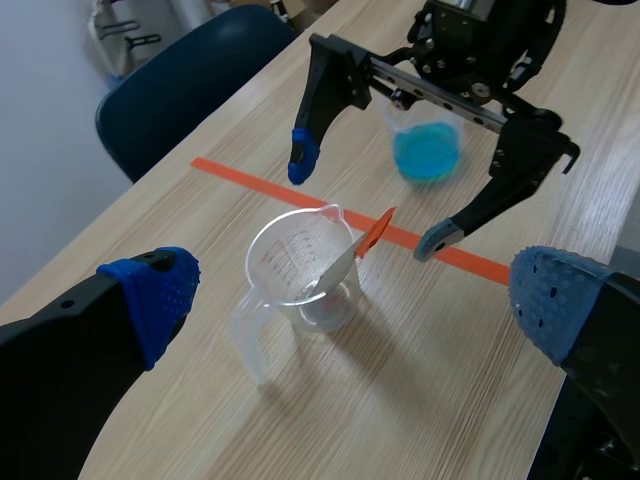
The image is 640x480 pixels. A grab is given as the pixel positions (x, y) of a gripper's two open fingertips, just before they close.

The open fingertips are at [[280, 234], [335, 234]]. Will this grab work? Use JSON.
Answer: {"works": false, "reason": "finger_hits_object"}

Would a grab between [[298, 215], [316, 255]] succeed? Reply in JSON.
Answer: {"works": true}

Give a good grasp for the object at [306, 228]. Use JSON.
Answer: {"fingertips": [[280, 332], [303, 297]]}

